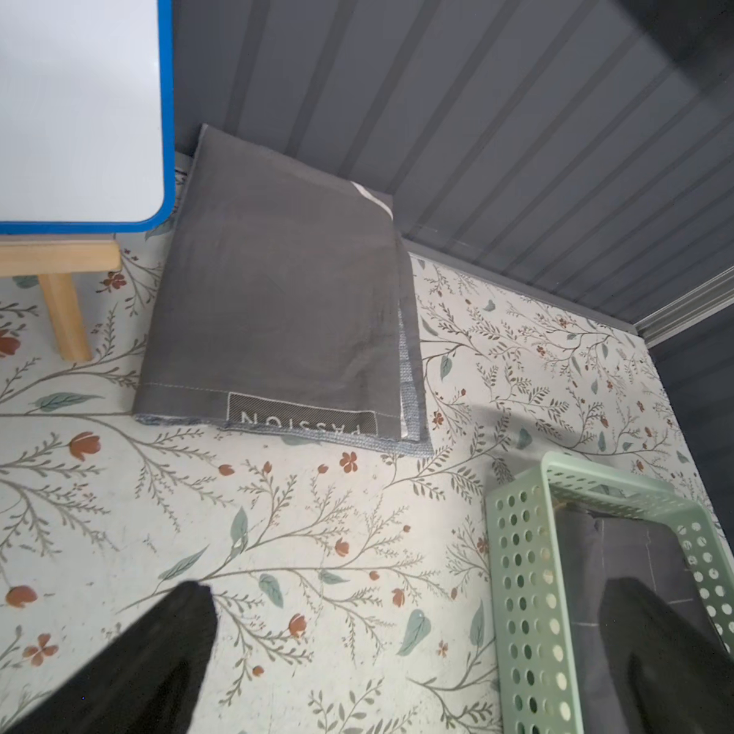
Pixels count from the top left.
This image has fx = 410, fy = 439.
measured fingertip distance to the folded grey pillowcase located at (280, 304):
271 mm
